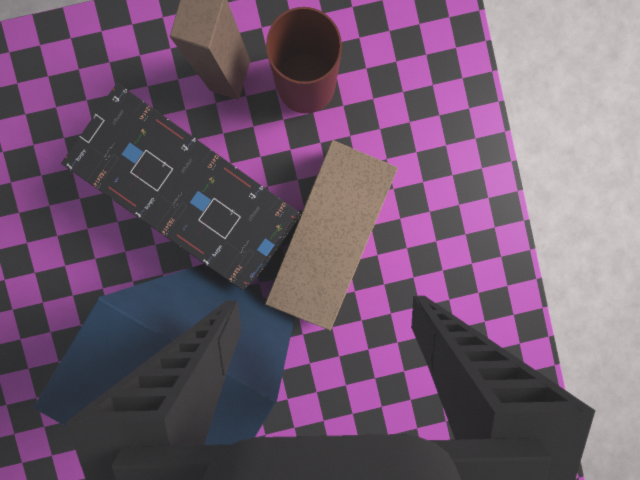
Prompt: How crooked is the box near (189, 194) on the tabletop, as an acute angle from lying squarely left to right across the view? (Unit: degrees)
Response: Around 35 deg.

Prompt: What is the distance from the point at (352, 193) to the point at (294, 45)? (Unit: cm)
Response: Around 13.7 centimetres.

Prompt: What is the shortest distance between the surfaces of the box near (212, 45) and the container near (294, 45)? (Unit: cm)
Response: Around 2.7 centimetres.

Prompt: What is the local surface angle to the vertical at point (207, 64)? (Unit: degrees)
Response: Around 0 deg.

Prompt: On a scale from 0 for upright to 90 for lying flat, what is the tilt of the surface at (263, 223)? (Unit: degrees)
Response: Around 90 deg.

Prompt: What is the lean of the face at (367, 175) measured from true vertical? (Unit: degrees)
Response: Around 90 deg.

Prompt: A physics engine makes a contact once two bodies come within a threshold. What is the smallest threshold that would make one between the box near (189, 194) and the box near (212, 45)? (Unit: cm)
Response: Around 4.4 centimetres.

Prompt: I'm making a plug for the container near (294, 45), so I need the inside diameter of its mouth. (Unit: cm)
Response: Around 5.1 centimetres.

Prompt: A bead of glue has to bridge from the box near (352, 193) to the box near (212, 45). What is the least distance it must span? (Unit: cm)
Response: Around 9.4 centimetres.

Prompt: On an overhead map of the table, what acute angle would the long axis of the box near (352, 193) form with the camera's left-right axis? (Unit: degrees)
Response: Around 68 deg.

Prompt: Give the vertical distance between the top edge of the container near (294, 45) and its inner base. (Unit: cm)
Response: Around 6.4 centimetres.

